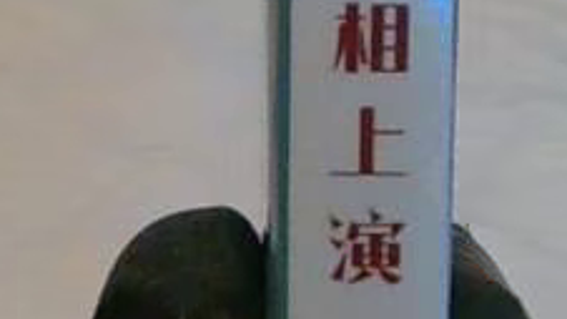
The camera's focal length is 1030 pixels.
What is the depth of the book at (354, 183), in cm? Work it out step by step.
Real size ≈ 1.1 cm
Edge pixels: (272, 183), (452, 183)
Apparent size = 452 - 272 = 180 px
Distance from the camera = focal length × real size / apparent size = 1030 × 1.1 / 180 = 6.3 cm
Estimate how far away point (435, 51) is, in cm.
6.3
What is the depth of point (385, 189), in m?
0.063
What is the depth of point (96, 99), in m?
0.523
